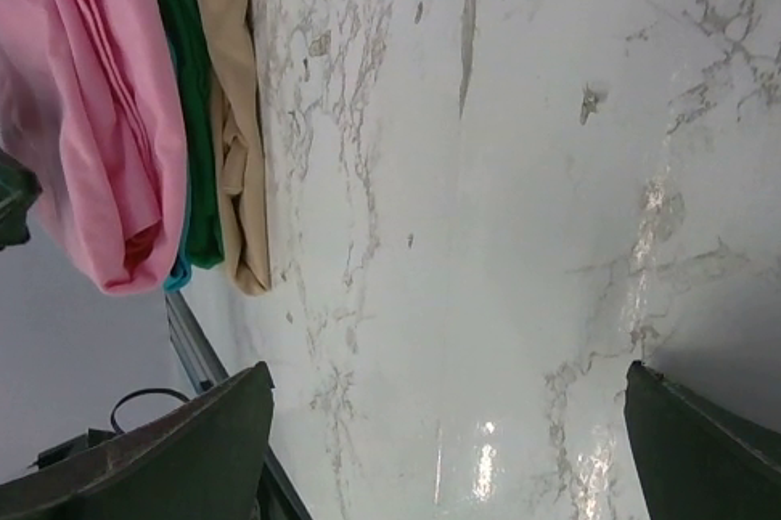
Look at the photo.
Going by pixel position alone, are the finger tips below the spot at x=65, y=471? No.
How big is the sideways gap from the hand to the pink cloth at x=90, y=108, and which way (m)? Best guess: 0.193 m to the left.
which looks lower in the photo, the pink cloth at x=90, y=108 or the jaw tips The jaw tips are lower in the photo.
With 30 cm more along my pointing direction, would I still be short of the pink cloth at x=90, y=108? No
